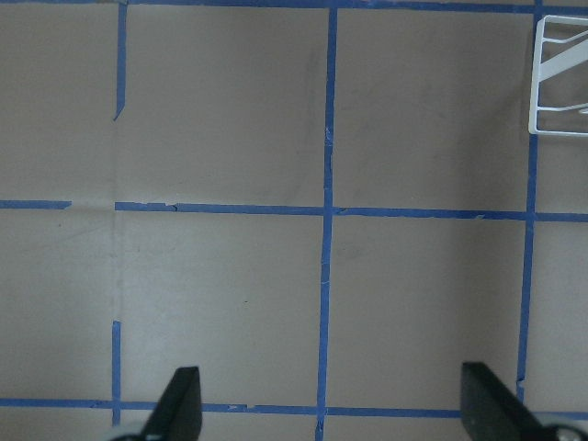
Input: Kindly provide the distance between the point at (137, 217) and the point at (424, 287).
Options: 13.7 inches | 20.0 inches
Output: 13.7 inches
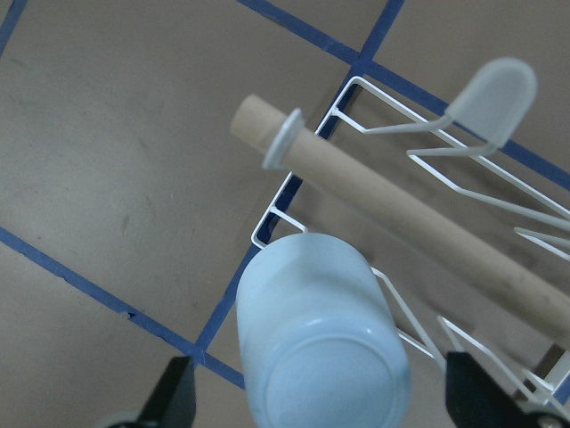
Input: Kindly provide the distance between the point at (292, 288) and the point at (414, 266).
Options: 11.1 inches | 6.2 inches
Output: 6.2 inches
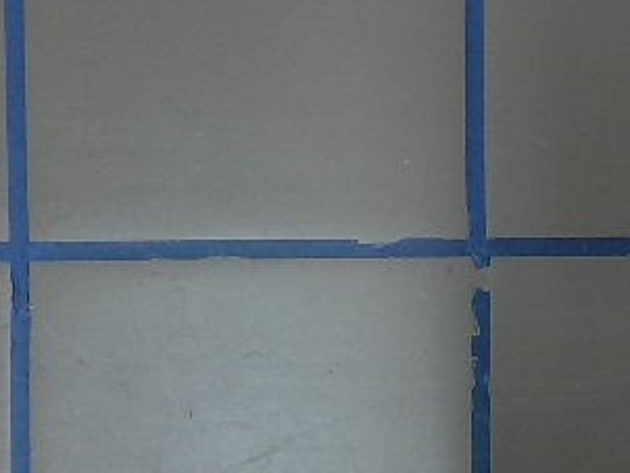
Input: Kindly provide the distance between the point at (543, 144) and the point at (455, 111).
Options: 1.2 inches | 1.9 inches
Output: 1.9 inches
